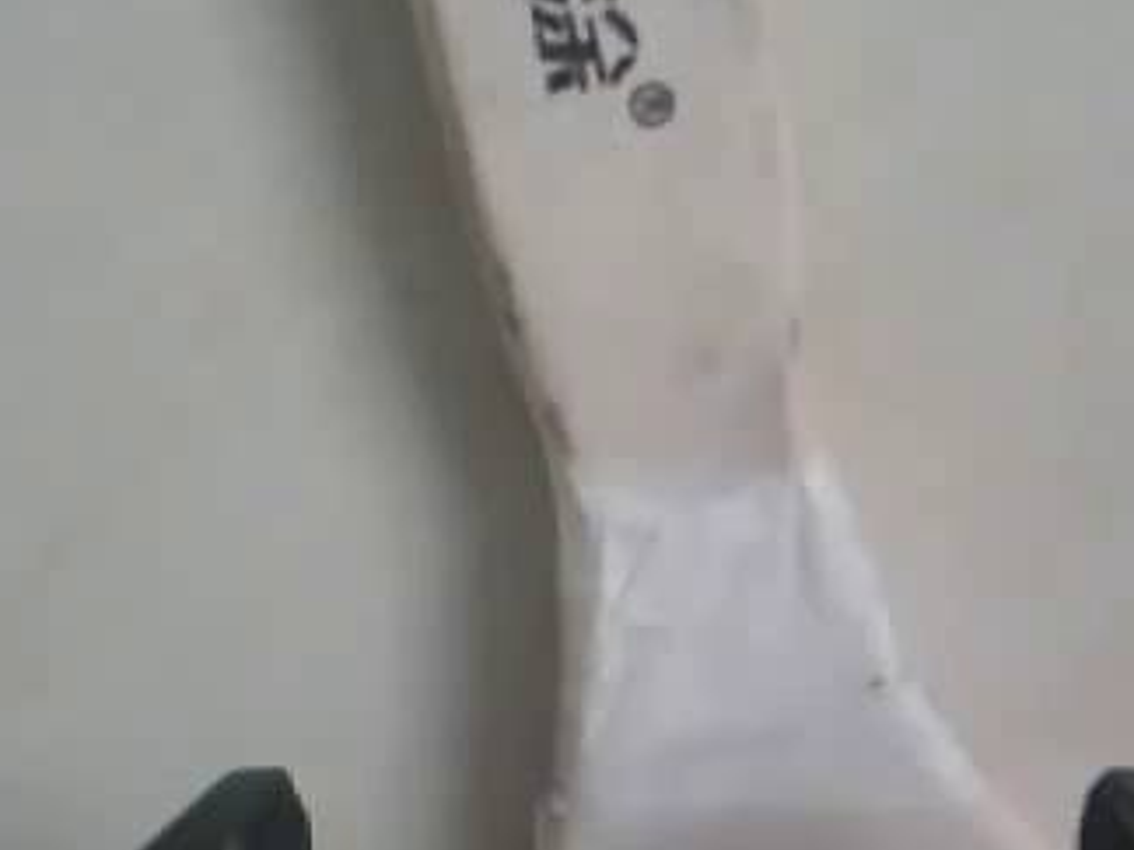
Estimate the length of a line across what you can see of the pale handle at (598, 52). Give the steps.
Real size ~ 2.4 cm
Opposite edges: (435, 79), (760, 26)
Size in pixels = sqrt((760 - 435)**2 + (79 - 26)**2) = 329 px
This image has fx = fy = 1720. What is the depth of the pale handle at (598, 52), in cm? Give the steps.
Distance = focal length * real size / size in pixels = 1720 * 2.4 / 329 = 12.5 cm
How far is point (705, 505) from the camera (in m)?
0.135
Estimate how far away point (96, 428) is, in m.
0.141
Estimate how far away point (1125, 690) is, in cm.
15.2
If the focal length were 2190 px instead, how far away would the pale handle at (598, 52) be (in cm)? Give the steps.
Distance = focal length * real size / size in pixels = 2190 * 2.4 / 329 = 16.0 cm
